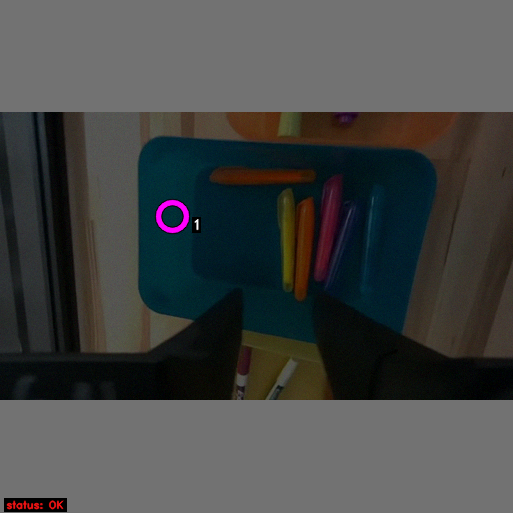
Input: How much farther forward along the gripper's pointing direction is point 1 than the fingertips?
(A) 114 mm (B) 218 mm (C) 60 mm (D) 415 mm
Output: A
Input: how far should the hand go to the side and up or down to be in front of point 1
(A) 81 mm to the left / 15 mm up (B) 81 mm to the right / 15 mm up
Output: A
